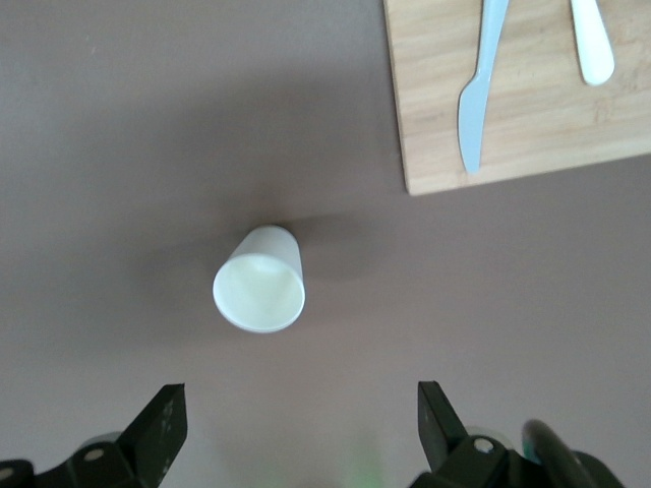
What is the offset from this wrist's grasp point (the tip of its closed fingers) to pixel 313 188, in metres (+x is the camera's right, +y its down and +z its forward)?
(-0.003, -0.114, 0.211)

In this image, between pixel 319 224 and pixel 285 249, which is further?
pixel 319 224

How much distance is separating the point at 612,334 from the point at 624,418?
14.8 centimetres

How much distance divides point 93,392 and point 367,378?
0.343 metres

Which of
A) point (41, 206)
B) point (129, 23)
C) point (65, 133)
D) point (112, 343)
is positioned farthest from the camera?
point (112, 343)

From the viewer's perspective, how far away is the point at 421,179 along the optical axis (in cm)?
35.6

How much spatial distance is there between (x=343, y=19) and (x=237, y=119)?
0.120m

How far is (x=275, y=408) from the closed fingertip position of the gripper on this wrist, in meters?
0.373

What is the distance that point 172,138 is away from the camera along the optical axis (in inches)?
13.91

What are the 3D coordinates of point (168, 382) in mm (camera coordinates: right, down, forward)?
(-196, 168, 480)

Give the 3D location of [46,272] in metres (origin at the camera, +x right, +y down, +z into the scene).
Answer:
(-0.298, 0.029, 0.413)

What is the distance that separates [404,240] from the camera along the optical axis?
1.306ft

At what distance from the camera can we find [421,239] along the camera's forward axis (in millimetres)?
397

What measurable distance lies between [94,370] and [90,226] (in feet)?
0.637

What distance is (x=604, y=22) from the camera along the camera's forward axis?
0.302m

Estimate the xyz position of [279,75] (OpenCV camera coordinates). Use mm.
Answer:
(-41, -143, 331)

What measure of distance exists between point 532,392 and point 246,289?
1.250 feet

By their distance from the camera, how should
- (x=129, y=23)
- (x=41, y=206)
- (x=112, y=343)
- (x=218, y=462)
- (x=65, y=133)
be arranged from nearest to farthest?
(x=129, y=23) < (x=65, y=133) < (x=41, y=206) < (x=112, y=343) < (x=218, y=462)

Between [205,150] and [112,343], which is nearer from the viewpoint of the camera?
[205,150]

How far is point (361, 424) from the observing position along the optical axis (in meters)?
0.515

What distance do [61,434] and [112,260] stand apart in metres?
0.292

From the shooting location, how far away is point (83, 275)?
0.414 meters

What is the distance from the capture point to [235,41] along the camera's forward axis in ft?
1.046

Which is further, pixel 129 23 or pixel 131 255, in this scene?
pixel 131 255

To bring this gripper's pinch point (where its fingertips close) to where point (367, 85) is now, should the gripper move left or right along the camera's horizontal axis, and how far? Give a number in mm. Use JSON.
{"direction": "right", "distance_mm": 45}

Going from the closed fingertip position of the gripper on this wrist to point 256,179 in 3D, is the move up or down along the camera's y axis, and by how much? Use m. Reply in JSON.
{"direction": "up", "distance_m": 0.122}

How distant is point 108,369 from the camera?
47.0 centimetres
